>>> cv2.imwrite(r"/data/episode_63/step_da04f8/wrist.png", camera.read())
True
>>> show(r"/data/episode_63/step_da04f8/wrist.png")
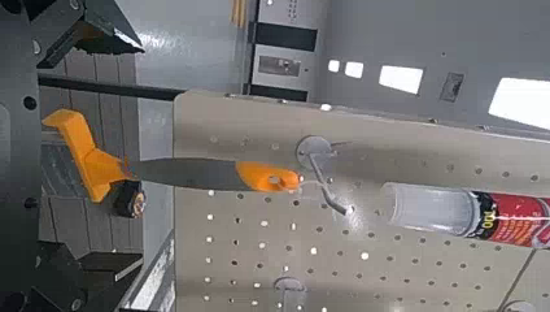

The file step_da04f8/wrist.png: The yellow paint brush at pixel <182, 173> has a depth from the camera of 18.8 centimeters.
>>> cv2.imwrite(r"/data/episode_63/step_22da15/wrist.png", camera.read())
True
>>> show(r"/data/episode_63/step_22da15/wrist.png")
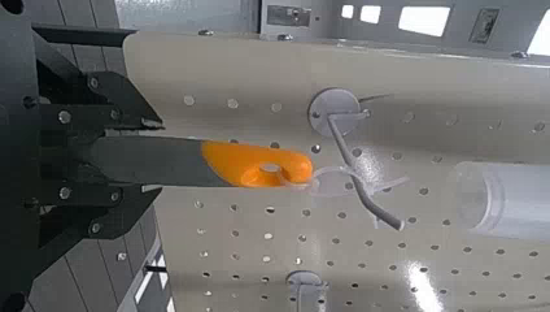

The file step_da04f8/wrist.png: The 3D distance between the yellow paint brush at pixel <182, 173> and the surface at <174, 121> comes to 9.0 centimeters.
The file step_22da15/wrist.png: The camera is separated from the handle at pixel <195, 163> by 10.6 centimeters.
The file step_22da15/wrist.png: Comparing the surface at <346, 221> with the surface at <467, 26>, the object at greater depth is the surface at <467, 26>.
